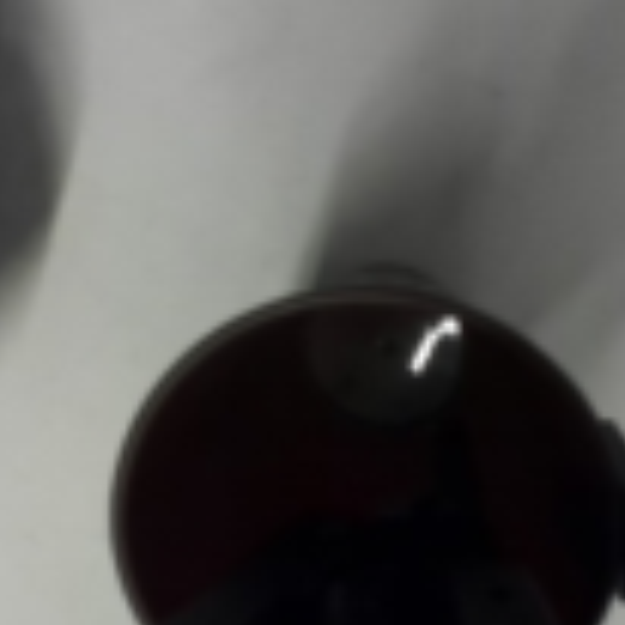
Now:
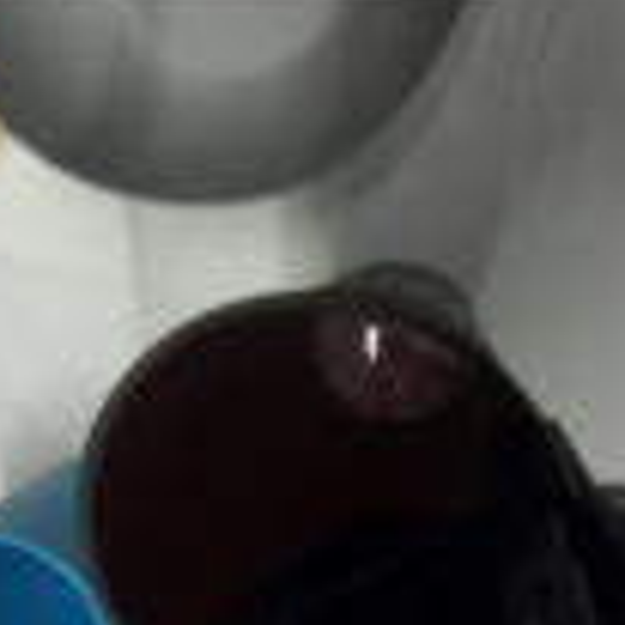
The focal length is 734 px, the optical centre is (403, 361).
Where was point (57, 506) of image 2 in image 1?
out of view
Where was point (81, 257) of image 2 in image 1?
out of view
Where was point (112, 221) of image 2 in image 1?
out of view
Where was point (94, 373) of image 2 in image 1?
out of view
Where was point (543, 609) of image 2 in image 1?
on the gripper
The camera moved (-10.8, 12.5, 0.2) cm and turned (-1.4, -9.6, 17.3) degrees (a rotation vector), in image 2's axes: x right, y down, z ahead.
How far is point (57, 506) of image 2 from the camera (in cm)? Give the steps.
Same point in image 1: out of view, so can't triangulate
Estimated depth ~ 27.6 cm
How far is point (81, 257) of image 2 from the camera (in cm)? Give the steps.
Same point in image 1: out of view, so can't triangulate
Estimated depth ~ 29.8 cm
